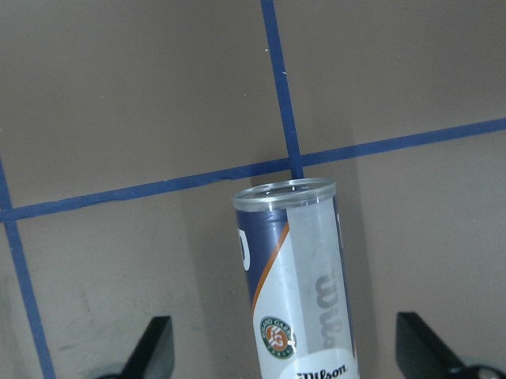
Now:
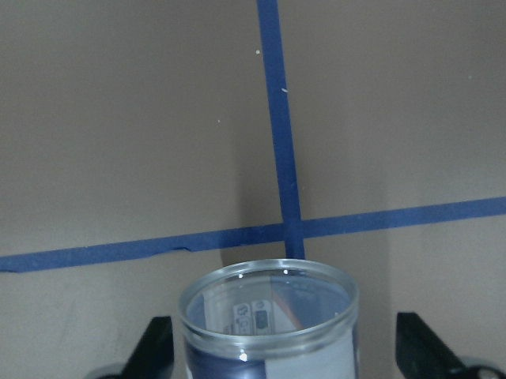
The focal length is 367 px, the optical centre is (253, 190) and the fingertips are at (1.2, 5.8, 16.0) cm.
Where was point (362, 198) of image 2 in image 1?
[338, 138]
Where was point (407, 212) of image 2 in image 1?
[367, 145]
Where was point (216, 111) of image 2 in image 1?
[242, 88]
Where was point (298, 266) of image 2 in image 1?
[301, 182]
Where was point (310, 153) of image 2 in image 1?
[303, 112]
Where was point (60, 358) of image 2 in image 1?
[152, 255]
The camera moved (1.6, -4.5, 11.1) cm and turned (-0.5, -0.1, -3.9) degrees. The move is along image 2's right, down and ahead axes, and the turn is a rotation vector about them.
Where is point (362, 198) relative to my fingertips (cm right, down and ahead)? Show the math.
Match in image 1: (338, 138)
Lens distortion: small
With the camera's turn undone = (338, 138) rotated by (0.5, 0.1, 3.9) degrees = (342, 141)
Parallax in y = 141 - 198 = -57 px
Pixels from centre = 141 - 190 = -49 px
Depth = (focal length * move down - pixels from centre * move ahead) / parallax = (367 * (-4.5) - (-49) * 11.1) / (-57) = (-1651.5 - (-543.9)) / (-57) = -1107.6 / (-57) = 19.4 cm
Right of the camera = (x - centre x) * depth / focal length = (362 - 253) * 19.4 / 367 = 5.8 cm
Down from the camera = (y - centre y) * depth / focal length = (198 - 190) * 19.4 / 367 = 0.4 cm
From the fingertips = (right, down, depth) - fingertips = (5.8, 0.4, 19.4) - (1.2, 5.8, 16.0) = (4.6, -5.4, 3.4) cm
Is that point where the fingertips would close? no
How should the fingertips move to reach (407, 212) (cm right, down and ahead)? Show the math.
Match in image 1: (367, 145)
Lens distortion: small
With the camera's turn undone = (367, 145) rotated by (0.5, 0.1, 3.9) degrees = (371, 150)
Parallax in y = 150 - 212 = -62 px
Pixels from centre = 150 - 190 = -40 px
Depth = (focal length * move down - pixels from centre * move ahead) / parallax = (367 * (-4.5) - (-40) * 11.1) / (-62) = (-1651.5 - (-444)) / (-62) = -1207.5 / (-62) = 19.5 cm
Right of the camera = (x - centre x) * depth / focal length = (407 - 253) * 19.5 / 367 = 8.2 cm
Down from the camera = (y - centre y) * depth / focal length = (212 - 190) * 19.5 / 367 = 1.2 cm
From the fingertips = (right, down, depth) - fingertips = (8.2, 1.2, 19.5) - (1.2, 5.8, 16.0) = (7.0, -4.6, 3.5) cm
Is that point where the fingertips would close? no
